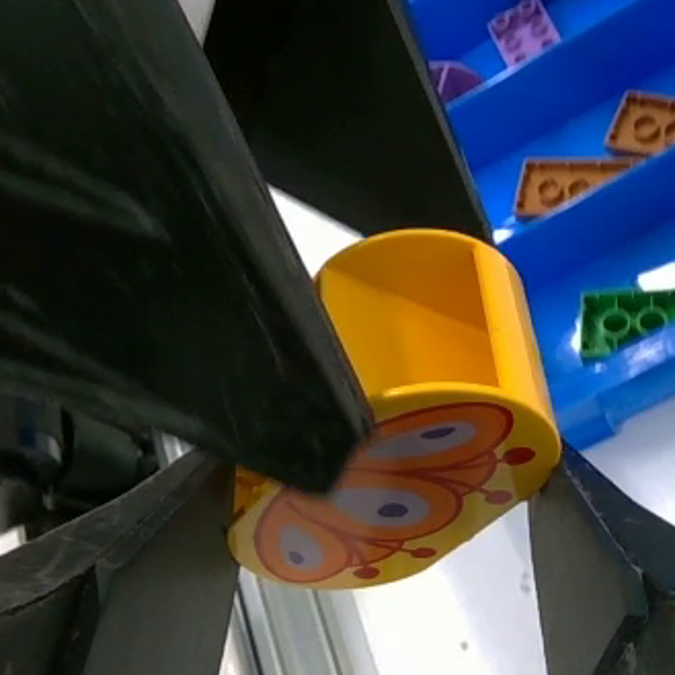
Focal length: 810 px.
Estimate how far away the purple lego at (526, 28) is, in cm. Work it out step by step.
Physical span ~ 3.2 cm
Edges: (496, 46), (548, 17)
Span in the image = sqrt((548 - 496)**2 + (46 - 17)**2) = 60 px
Depth = focal length * physical span / span in the image = 810 * 3.2 / 60 = 43.2 cm
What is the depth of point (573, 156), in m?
0.422
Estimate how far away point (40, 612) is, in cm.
6.8
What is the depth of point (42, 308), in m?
0.094
